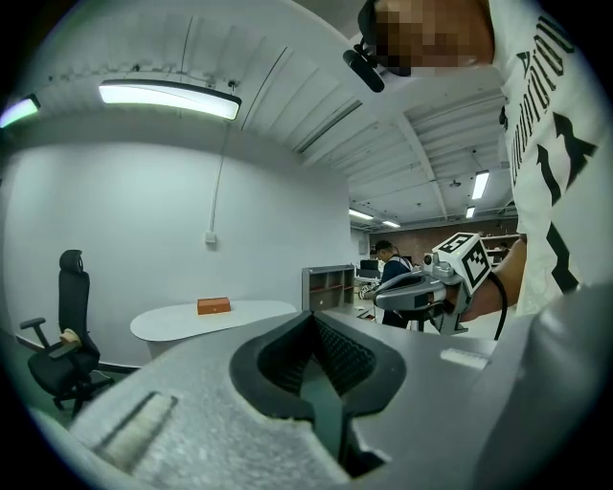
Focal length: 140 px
Which is closest to the camera between the spot at pixel (x=333, y=238) and the spot at pixel (x=212, y=328)?
A: the spot at pixel (x=212, y=328)
B: the spot at pixel (x=333, y=238)
A: the spot at pixel (x=212, y=328)
From the camera's point of view, how much farther is the spot at pixel (x=305, y=219) than the spot at pixel (x=204, y=225)?
A: 2.2 feet
B: 3.3 feet
A: 2.2 feet
Tell me the distance between the camera and the spot at pixel (x=268, y=218).
A: 5.0 feet
B: 3.2 feet
A: 5.0 feet
Could you estimate how far the spot at pixel (x=304, y=291) is from the camera?
A: 15.5 feet
B: 5.6 feet
C: 9.3 feet
D: 25.8 feet
B: 5.6 feet
